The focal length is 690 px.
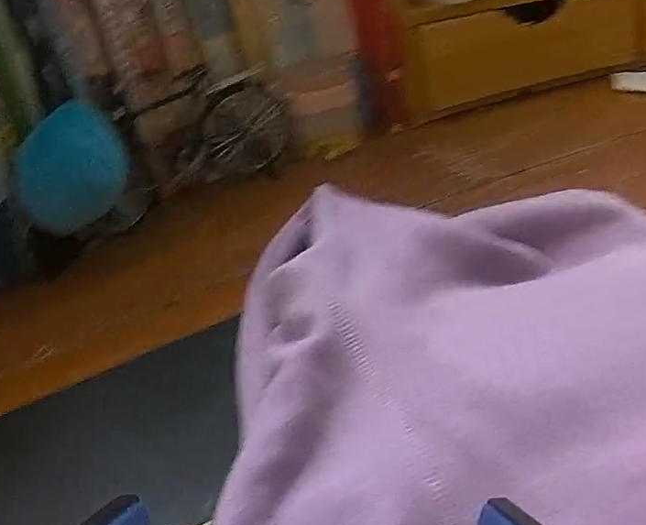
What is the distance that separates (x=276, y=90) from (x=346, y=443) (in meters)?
0.34

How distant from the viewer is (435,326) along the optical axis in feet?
0.75

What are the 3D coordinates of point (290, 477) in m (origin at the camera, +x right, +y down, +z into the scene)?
(-0.010, 0.063, 0.194)

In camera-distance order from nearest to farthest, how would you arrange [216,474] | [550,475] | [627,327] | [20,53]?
1. [550,475]
2. [627,327]
3. [216,474]
4. [20,53]

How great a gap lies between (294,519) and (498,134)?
1.236 ft

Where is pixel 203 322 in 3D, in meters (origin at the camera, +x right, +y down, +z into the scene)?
(-0.062, 0.031, 0.354)

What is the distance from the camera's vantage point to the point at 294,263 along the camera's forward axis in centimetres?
25.3

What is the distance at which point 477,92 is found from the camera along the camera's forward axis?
1.742ft

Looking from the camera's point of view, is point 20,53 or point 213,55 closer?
point 20,53

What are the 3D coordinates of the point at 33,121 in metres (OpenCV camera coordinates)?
(-0.186, -0.096, 0.413)

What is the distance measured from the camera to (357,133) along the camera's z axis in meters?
0.51

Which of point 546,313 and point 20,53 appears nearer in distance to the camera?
point 546,313

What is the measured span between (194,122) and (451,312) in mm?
298

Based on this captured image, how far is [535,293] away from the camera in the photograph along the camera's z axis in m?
0.24

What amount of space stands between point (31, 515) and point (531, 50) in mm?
491

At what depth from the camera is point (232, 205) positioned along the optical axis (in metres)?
0.47

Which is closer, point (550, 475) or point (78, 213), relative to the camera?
point (550, 475)

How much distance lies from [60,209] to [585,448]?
0.34 meters

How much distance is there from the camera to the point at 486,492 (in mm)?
184

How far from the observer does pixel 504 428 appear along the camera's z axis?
19.6 centimetres

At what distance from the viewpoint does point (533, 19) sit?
0.53 metres

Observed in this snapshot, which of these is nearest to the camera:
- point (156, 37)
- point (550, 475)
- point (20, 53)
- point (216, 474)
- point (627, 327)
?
point (550, 475)

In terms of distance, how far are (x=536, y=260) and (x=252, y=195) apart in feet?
0.84
